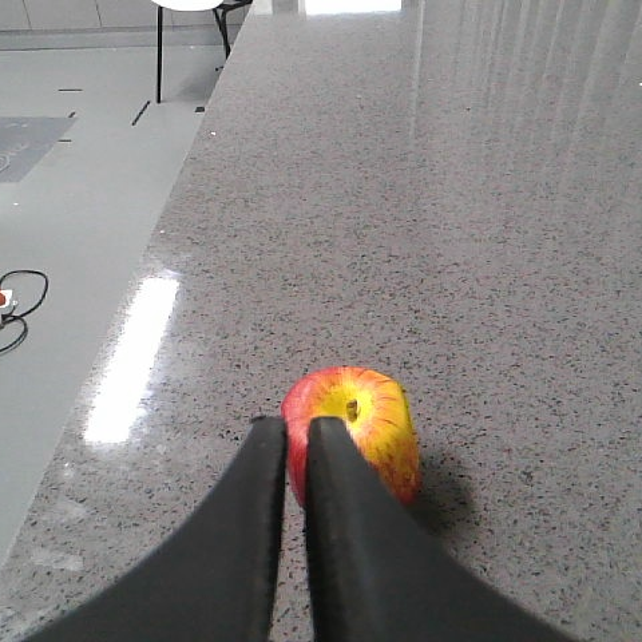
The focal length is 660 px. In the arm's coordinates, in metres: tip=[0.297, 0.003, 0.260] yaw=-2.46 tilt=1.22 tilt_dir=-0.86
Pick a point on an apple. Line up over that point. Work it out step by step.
Apple: pixel (360, 395)
Spot straight below the gripper: (298, 465)
Gap right in the picture ≈ 0.023 m
Gap up in the picture ≈ 0.135 m
Picture right, in the arm's axes = (cos(yaw), sin(yaw)) = (cos(-2.46), sin(-2.46)) = (-0.777, -0.630)
Picture up, in the arm's axes = (-sin(yaw), cos(yaw)) = (0.630, -0.777)
Move = gap right × picture right + gap up × picture up = 0.023 × (-0.777, -0.630) + 0.135 × (0.630, -0.777) = (0.067, -0.119) m
Goal = tip + move = (0.297, 0.003) + (0.067, -0.119) = (0.364, -0.116) m
Distance to move = √(0.067² + (-0.119)²) = 0.137 m
Already lined up (within 0.02 m)? 0.137 ≥ 0.02, so no
